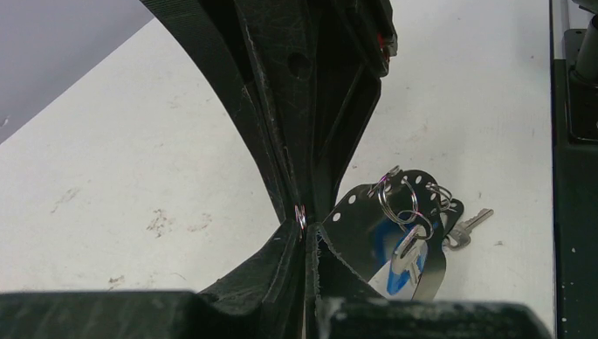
(1) How far away from the viewer does point 197,116 sit?
Solution: 19.9 inches
(2) For this image, determine the depth of point 238,71.
Solution: 5.3 inches
(3) does point 172,109 exceed 50 inches in distance from the camera
Write 1 for yes and 0 for no.
Solution: 0
(4) Is point 515,96 further away from the camera than point 132,121? Write 1 for yes and 0 for no.
Solution: 0
(5) Find the distance between point 402,257 and the camera.
Solution: 6.5 inches
(6) how far is point 172,109 from point 402,257 in real life
Solution: 17.4 inches
(7) Next, the distance between point 324,120 and point 238,71.
Solution: 1.4 inches
